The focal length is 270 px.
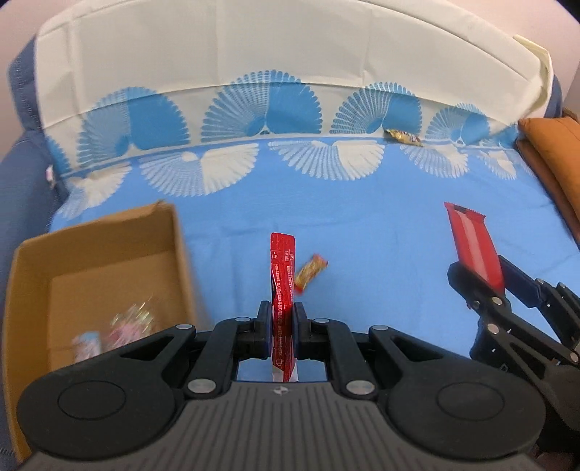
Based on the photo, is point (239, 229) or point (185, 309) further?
point (239, 229)

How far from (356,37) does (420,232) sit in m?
0.43

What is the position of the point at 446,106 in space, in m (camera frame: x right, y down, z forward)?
(0.455, -0.378, 0.582)

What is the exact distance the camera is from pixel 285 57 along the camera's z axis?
17.86 inches

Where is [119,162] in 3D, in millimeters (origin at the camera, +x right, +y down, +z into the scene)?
(-372, -182, 512)

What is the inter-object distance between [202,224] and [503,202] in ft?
2.46

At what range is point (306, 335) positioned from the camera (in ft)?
0.32

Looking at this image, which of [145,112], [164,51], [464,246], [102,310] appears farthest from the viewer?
[145,112]

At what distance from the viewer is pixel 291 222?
473 mm

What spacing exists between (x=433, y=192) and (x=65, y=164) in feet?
2.77

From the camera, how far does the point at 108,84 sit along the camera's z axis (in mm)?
385

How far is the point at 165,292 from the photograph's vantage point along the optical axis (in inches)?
14.07

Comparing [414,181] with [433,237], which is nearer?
[433,237]

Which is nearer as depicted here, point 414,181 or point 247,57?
point 247,57

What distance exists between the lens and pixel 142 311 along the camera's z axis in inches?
13.08

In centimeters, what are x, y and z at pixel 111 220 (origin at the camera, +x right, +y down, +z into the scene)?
(-23.0, -2.9, 30.7)

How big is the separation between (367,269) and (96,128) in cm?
60.9

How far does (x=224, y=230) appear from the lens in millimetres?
457

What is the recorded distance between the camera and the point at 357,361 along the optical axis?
70mm

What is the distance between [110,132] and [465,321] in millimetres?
788

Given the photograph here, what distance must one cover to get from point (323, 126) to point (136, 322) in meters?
0.55

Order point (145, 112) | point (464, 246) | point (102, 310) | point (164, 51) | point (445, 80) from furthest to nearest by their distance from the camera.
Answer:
point (445, 80) > point (145, 112) > point (164, 51) > point (102, 310) > point (464, 246)

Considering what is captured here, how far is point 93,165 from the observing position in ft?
1.60
